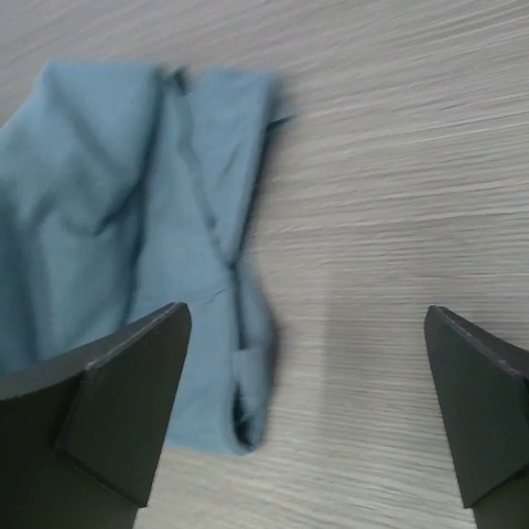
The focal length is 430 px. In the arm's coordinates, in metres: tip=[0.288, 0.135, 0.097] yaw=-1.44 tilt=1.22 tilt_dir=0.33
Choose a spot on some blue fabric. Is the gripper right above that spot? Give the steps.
Blue fabric: at (104, 206)
Where the gripper would land: (385, 342)
Error right in the picture ≈ -0.179 m
Error up in the picture ≈ 0.096 m
Picture right, in the arm's axes = (cos(yaw), sin(yaw)) = (cos(-1.44), sin(-1.44)) = (0.130, -0.991)
Picture up, in the arm's axes = (-sin(yaw), cos(yaw)) = (0.991, 0.130)
Move = error right × picture right + error up × picture up = -0.179 × (0.130, -0.991) + 0.096 × (0.991, 0.130) = (0.072, 0.190) m
Goal = tip + move = (0.288, 0.135) + (0.072, 0.190) = (0.360, 0.325) m
Length of the move = √(0.072² + 0.190²) = 0.203 m
Lined up (within 0.02 m)? 0.203 ≥ 0.02, so no
